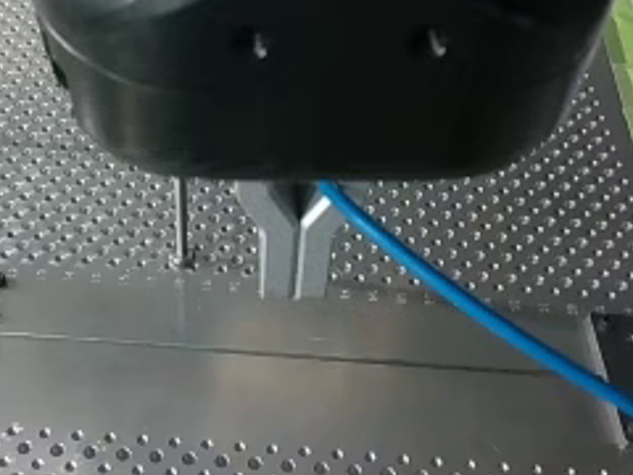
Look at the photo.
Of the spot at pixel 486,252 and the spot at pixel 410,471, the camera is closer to the spot at pixel 410,471.
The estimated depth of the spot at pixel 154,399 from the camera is 50.6cm.
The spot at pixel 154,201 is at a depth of 62.1cm.
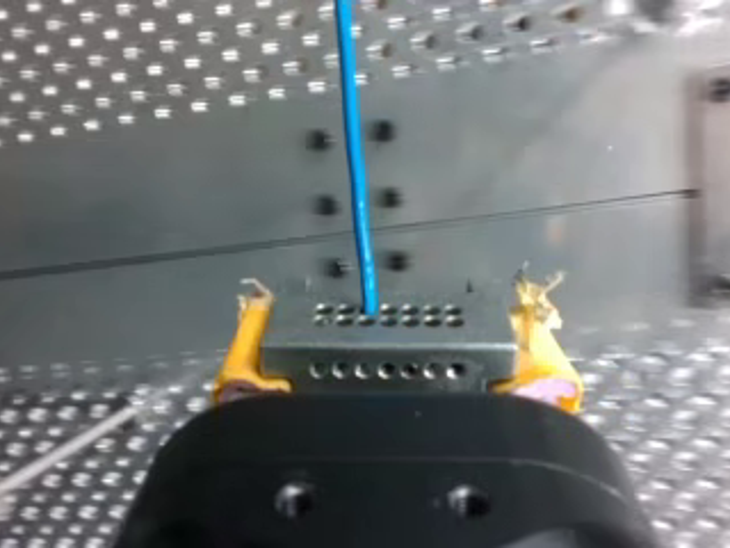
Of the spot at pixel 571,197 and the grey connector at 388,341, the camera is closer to the grey connector at 388,341.
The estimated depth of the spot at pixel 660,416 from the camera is 30.8cm.
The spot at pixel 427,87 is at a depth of 30.8cm.
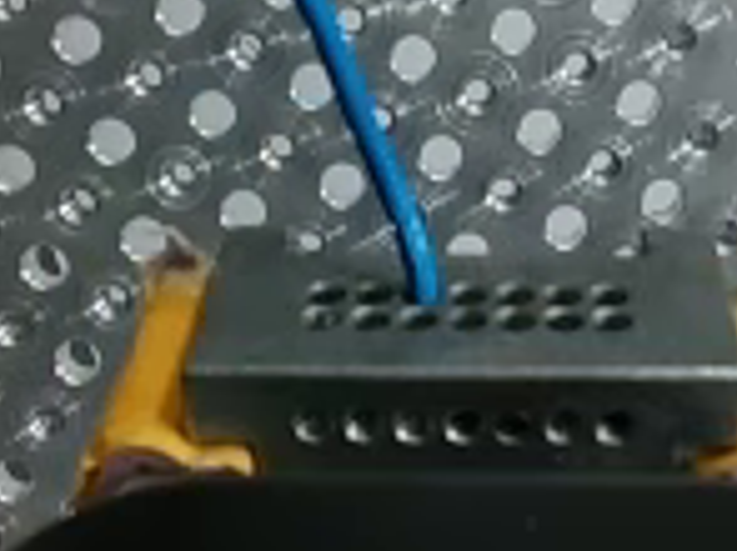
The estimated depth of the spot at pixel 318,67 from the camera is 28.8cm.
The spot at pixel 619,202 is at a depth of 29.3cm.
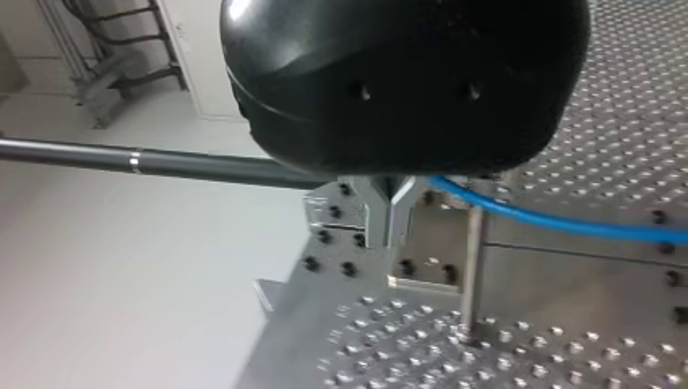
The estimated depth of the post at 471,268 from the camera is 27.1cm.
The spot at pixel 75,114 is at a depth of 217.0cm.
